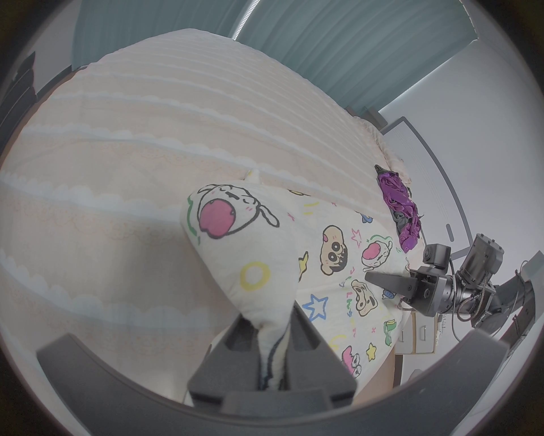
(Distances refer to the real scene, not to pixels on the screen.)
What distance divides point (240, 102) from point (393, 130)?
6.100 feet

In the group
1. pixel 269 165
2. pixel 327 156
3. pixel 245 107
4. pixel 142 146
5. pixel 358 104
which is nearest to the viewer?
pixel 142 146

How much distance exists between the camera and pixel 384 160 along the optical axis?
90.8 centimetres

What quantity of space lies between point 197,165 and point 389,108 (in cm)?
224.1

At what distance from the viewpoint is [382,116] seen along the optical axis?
1262mm

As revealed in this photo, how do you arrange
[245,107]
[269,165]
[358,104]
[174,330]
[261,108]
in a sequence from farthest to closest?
[358,104], [261,108], [245,107], [269,165], [174,330]

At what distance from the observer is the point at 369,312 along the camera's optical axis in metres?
0.13

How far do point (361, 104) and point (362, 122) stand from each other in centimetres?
55.9

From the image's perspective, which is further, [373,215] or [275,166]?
[373,215]

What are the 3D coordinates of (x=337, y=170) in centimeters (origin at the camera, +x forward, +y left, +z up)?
(30.1, -14.7, 10.6)

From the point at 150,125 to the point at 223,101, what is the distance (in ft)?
0.43

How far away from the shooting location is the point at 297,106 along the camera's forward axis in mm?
354

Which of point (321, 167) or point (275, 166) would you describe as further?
point (321, 167)

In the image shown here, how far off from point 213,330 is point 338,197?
263 millimetres

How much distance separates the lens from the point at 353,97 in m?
1.25

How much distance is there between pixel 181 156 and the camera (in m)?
0.13

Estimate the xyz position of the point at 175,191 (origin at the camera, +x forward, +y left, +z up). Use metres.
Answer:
(0.111, 0.082, 0.023)

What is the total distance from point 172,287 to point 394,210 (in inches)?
25.70

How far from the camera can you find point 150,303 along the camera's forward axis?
0.07 metres

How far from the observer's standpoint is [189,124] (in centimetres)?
14.5

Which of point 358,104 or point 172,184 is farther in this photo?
point 358,104

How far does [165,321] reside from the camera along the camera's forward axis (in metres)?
0.07

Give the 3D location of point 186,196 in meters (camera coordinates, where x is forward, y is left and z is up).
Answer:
(0.116, 0.073, 0.019)
